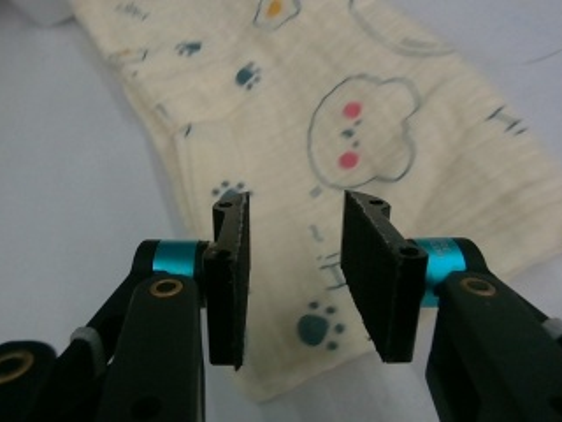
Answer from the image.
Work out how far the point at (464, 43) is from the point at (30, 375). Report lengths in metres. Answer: 0.23 metres
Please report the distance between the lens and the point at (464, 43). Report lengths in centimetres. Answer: 20 centimetres
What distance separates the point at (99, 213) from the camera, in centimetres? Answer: 18 centimetres
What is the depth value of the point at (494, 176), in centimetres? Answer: 16 centimetres
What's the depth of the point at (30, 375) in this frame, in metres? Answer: 0.05 metres
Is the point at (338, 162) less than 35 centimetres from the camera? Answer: yes
